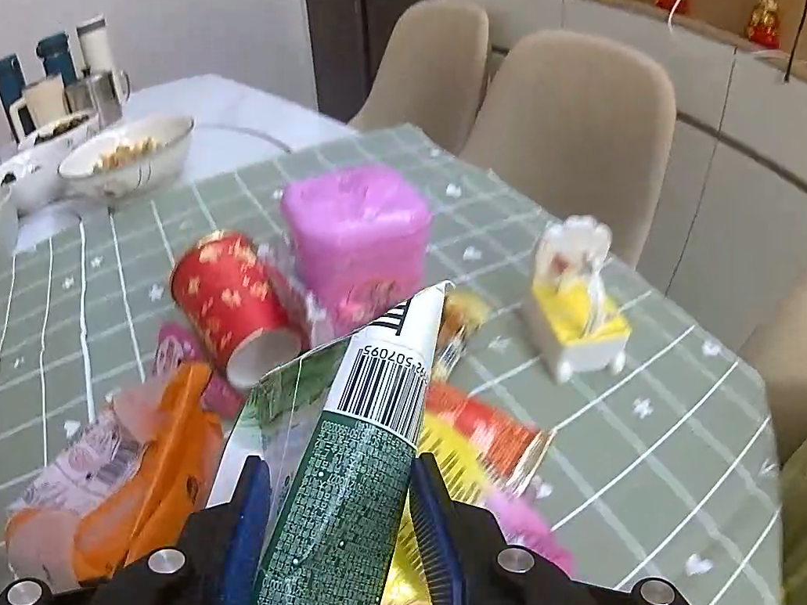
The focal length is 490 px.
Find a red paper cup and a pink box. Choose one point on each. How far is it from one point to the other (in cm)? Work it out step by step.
Red paper cup: at (232, 304), depth ~ 28.1 cm
Pink box: at (357, 234), depth ~ 26.1 cm
Offset across the image ~ 8.2 cm
Depth offset = 28.1 - 26.1 = 2.0 cm
Straight-line distance = sqrt(offset across the image**2 + depth offset**2) = sqrt(8.2**2 + 2.0**2) = 8.4 cm
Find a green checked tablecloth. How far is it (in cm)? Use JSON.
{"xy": [650, 449], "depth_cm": 24.5}
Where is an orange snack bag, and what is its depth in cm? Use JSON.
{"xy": [134, 480], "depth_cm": 20.4}
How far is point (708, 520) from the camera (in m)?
0.205
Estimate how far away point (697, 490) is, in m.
0.220
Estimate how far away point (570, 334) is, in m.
0.278
